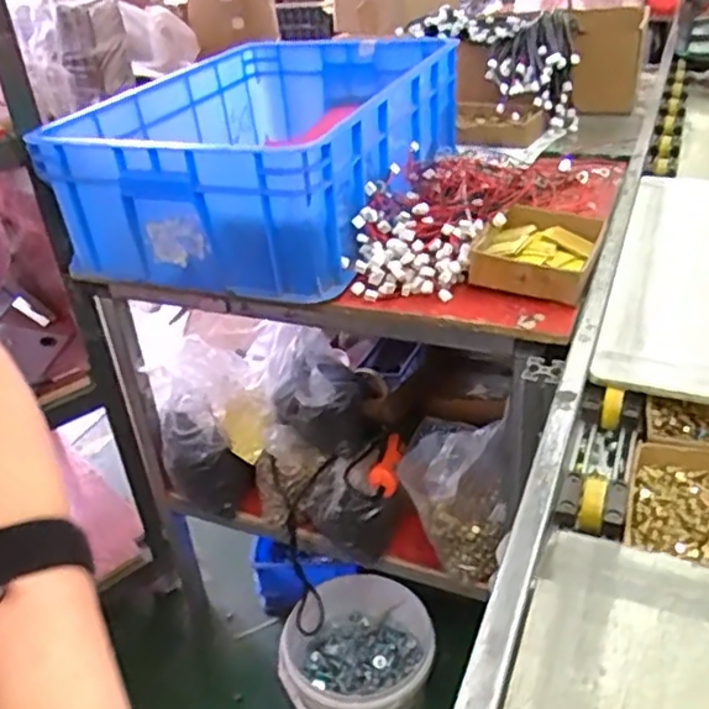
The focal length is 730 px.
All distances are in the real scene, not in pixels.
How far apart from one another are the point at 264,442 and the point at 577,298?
1.807ft

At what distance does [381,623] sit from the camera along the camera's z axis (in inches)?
50.61

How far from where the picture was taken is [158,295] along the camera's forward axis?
1.02 metres

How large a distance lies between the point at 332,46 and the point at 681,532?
1009 millimetres

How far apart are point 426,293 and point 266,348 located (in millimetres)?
616

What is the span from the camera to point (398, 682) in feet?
3.82

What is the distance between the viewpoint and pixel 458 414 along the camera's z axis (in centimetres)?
122.6

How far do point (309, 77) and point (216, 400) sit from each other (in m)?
0.59

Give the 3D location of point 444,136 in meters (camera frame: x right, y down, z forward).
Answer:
(0.143, -0.348, 1.169)

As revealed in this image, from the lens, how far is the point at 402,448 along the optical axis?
1172 millimetres

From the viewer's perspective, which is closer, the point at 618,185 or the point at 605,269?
the point at 605,269

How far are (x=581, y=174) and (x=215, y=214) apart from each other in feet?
1.87

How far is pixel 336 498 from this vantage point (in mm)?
1109

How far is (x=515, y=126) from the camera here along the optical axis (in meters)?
1.24

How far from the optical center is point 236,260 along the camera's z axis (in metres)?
0.90

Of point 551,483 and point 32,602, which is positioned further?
point 551,483

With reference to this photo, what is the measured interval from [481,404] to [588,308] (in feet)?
1.42

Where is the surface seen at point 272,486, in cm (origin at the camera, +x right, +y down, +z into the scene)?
(-12.9, 20.7, 115.1)

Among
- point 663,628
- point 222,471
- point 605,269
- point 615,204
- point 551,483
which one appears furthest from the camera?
point 222,471

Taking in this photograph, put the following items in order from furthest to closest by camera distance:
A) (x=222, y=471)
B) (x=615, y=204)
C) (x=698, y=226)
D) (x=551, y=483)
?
(x=222, y=471)
(x=615, y=204)
(x=698, y=226)
(x=551, y=483)

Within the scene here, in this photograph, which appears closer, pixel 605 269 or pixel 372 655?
pixel 605 269

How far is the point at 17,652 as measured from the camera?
23.6 cm

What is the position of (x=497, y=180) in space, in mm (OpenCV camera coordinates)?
(203, -247, 1045)
